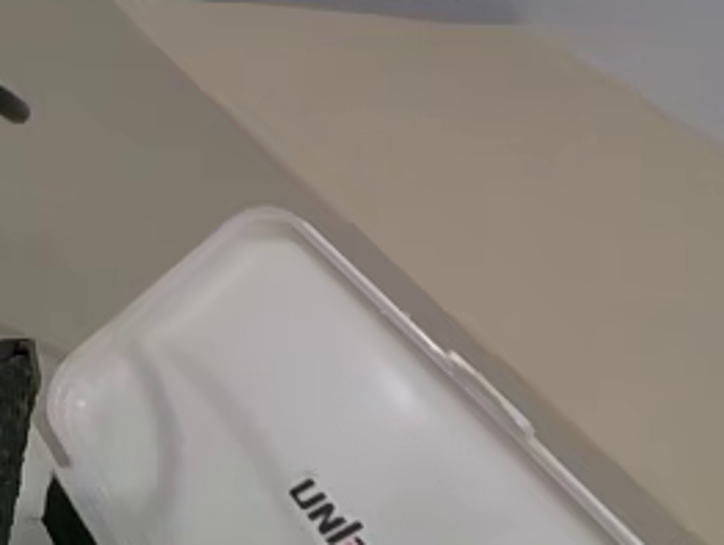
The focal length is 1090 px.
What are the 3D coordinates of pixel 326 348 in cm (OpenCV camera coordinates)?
(-0.9, 1.9, 27.0)

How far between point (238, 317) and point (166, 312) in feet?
0.07

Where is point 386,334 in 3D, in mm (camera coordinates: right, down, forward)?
(6, 15, 267)

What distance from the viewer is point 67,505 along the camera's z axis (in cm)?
27.7

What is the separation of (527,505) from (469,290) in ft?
0.88

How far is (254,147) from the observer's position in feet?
1.91

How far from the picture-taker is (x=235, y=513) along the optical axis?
261 mm

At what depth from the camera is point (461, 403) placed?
253 mm

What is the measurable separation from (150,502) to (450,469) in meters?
0.08

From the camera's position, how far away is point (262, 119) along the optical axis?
0.62 meters

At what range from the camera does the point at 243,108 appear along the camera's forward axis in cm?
62.8

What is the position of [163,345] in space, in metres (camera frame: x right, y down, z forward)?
(-0.052, 0.019, 0.282)

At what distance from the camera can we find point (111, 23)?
0.69 metres

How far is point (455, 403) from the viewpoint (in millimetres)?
260

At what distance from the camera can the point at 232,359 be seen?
275mm

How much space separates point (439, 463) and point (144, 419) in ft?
0.26
